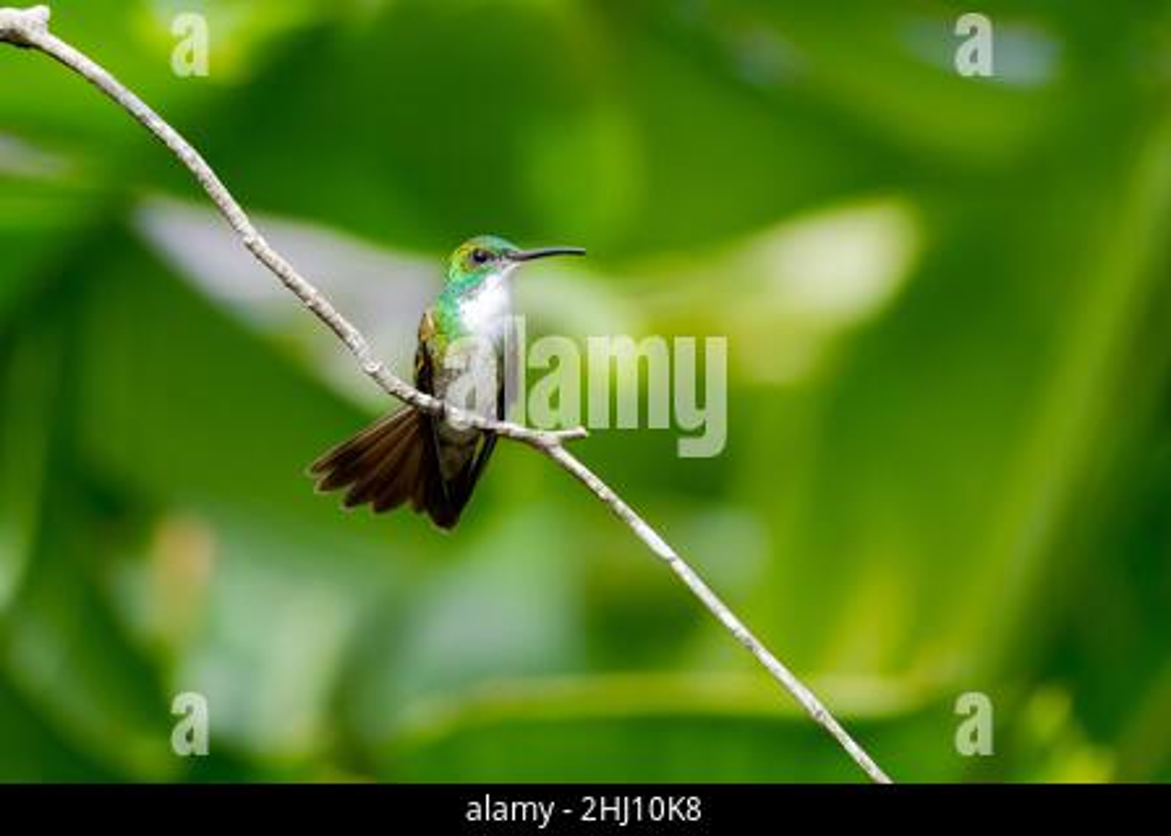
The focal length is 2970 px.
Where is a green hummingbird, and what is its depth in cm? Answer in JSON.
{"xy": [445, 377], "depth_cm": 81.9}
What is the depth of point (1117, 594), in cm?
111.6
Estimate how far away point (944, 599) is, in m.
1.050
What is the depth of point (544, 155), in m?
1.046
